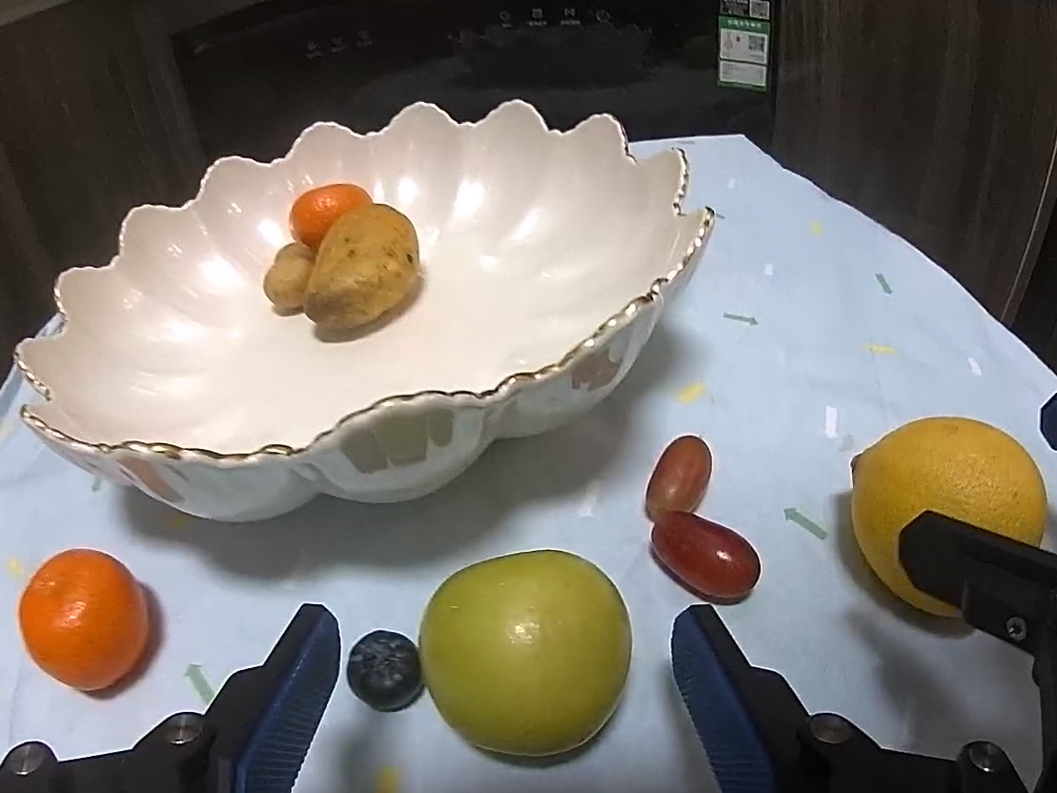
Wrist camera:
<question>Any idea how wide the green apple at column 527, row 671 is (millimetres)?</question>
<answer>~45 millimetres</answer>
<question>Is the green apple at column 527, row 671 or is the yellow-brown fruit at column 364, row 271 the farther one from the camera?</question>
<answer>the yellow-brown fruit</answer>
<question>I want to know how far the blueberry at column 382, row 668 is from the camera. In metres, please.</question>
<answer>~0.141 metres</answer>
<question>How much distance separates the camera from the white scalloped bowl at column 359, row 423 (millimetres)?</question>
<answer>~116 millimetres</answer>
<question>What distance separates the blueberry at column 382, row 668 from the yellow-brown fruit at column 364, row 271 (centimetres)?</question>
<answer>~16.4 centimetres</answer>
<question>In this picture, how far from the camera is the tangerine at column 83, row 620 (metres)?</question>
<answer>~0.133 metres</answer>
